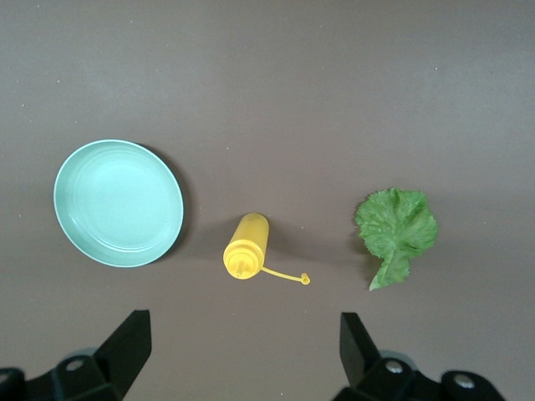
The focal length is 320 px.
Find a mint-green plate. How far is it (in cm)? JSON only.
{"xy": [118, 196], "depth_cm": 50.2}
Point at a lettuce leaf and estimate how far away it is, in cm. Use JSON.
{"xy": [396, 223], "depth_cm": 48.8}
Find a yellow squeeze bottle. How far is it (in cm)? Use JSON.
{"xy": [244, 256], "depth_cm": 36.1}
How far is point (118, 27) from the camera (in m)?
0.452
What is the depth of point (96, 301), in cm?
55.1
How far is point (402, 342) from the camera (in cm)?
54.5
